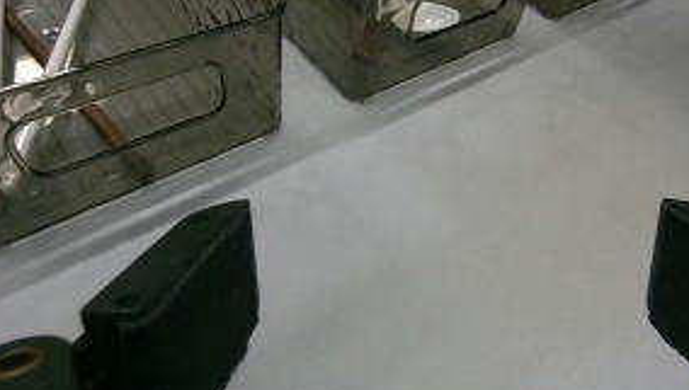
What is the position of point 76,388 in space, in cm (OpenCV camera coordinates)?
(-2.9, 2.1, 6.2)

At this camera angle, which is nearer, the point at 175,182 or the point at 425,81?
the point at 175,182

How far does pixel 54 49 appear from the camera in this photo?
306 millimetres

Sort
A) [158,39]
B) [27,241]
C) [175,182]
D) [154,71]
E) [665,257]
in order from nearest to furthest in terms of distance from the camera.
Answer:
[665,257], [154,71], [27,241], [175,182], [158,39]

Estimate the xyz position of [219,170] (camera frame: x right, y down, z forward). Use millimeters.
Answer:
(-62, -12, 276)

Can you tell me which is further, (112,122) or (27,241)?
(112,122)

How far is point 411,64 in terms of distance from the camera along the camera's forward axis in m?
0.317

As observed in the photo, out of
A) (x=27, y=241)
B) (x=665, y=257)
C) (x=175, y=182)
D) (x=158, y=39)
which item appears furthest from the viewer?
(x=158, y=39)

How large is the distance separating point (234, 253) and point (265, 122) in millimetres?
198

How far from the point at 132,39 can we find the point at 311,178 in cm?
14.4

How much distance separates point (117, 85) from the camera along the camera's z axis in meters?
0.214

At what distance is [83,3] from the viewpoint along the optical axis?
0.337 m

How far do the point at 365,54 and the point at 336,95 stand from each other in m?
0.037

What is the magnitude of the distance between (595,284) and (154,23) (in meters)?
0.297

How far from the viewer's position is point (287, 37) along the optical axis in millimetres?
341

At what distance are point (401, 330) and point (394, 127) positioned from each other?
0.124 m

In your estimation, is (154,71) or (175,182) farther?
(175,182)

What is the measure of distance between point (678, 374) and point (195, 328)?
9.26 inches

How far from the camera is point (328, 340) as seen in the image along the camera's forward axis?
0.741 feet

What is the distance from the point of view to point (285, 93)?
314 millimetres

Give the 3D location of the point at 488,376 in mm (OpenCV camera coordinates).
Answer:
(62, 78, 220)

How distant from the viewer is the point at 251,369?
0.217 meters

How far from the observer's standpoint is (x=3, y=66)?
0.304 m
